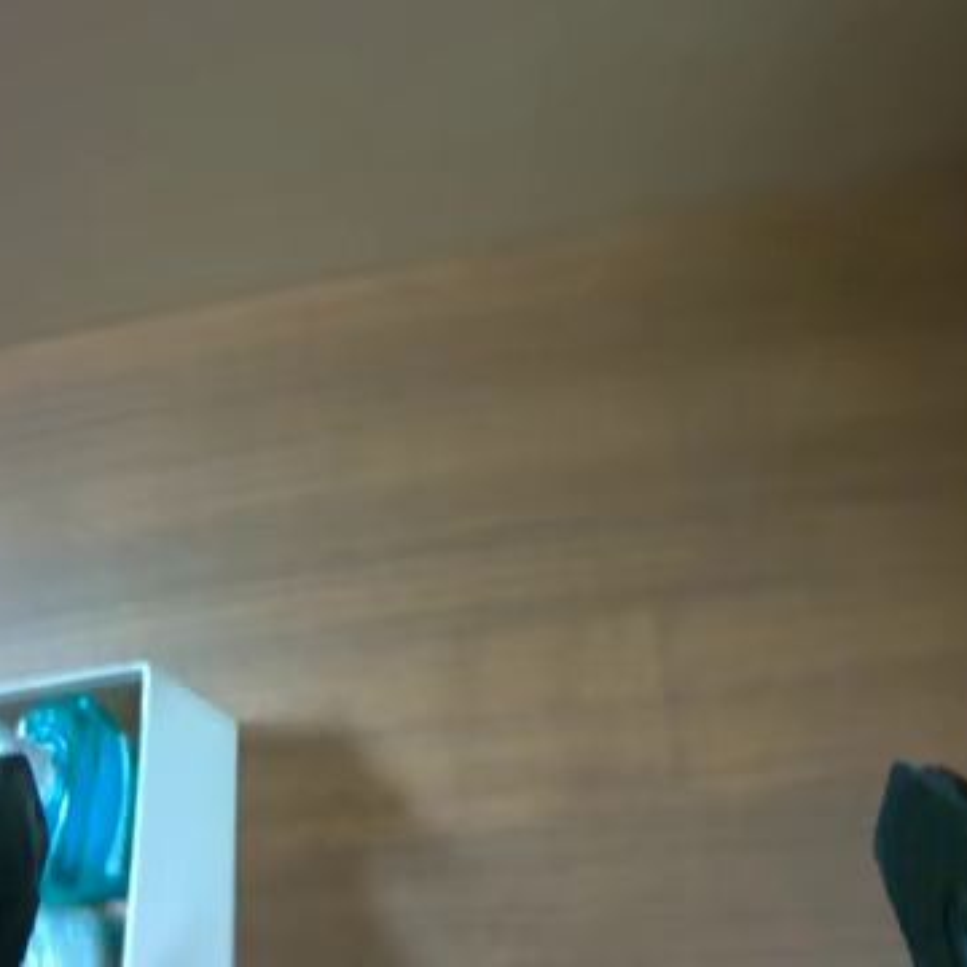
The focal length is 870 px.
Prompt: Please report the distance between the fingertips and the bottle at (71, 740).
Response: about 299 mm

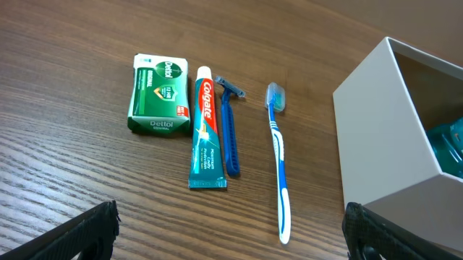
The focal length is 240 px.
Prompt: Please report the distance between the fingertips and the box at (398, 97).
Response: about 207 mm

